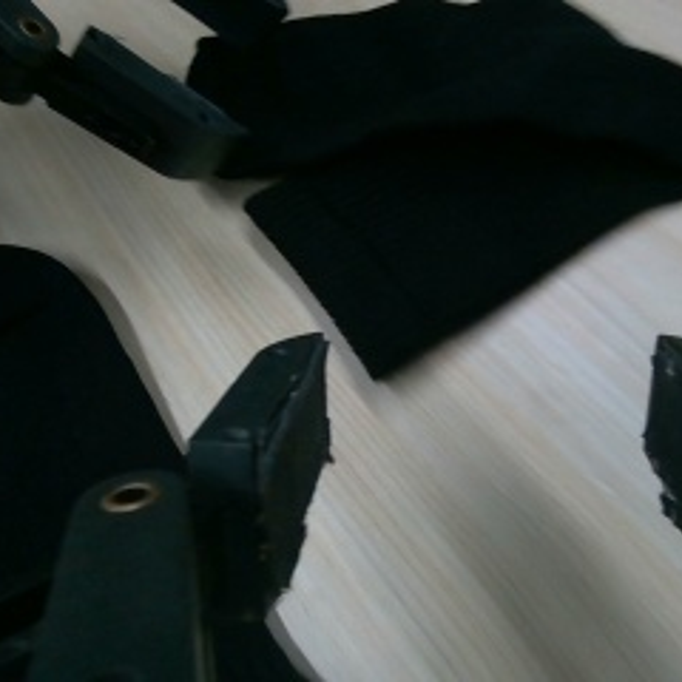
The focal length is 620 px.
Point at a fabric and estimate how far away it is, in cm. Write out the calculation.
Location: (470, 132)
Edges: (261, 226), (610, 35)
Size in pixels = sqrt((610 - 261)^2 + (226 - 35)^2) = 398 px
True size: about 12.6 cm
Distance from the camera = focal length * true size / size in pixels = 620 * 12.6 / 398 = 19.6 cm
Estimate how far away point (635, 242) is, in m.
0.166
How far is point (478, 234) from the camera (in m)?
0.174
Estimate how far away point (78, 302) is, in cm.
17.8
